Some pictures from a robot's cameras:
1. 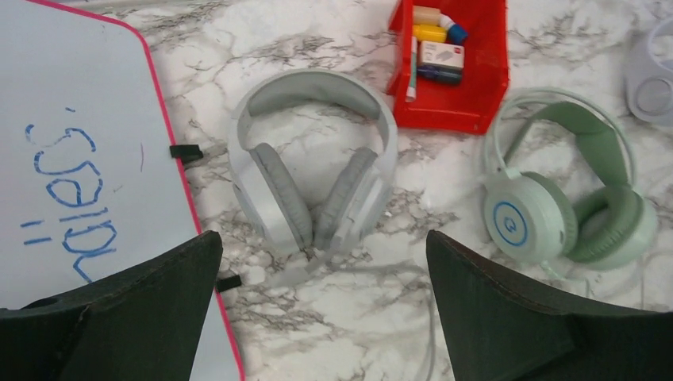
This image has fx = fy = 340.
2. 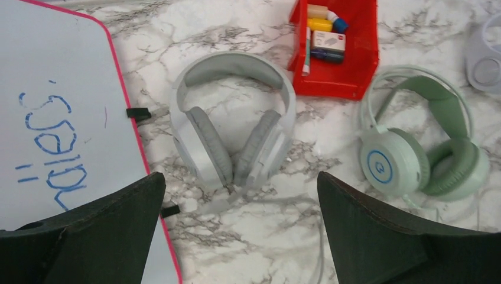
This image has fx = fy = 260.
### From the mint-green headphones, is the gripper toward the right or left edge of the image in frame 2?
left

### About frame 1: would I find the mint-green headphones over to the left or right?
right

